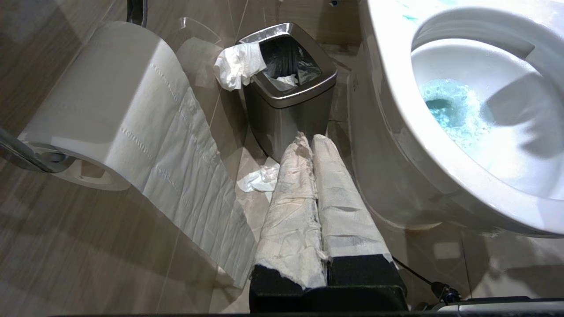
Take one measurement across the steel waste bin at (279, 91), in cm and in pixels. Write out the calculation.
True span ≈ 21.3 cm
Opposite edges: (245, 97), (336, 82)
Apparent span = sqrt((336 - 245)^2 + (97 - 82)^2) = 92 px
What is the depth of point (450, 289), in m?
0.534
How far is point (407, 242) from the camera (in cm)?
73.8
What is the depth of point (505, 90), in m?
0.578
